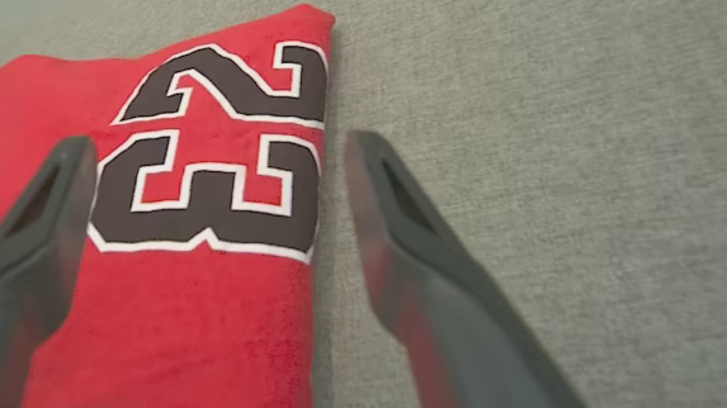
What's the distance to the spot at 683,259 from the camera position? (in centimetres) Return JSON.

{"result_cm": 16.4}

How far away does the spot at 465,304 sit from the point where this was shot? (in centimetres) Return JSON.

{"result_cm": 8.2}

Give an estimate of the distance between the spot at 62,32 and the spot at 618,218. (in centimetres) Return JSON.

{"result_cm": 35.0}

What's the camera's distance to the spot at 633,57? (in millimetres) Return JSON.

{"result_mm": 194}

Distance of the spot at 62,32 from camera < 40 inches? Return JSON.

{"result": true}

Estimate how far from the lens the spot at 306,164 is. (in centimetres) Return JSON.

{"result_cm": 19.7}

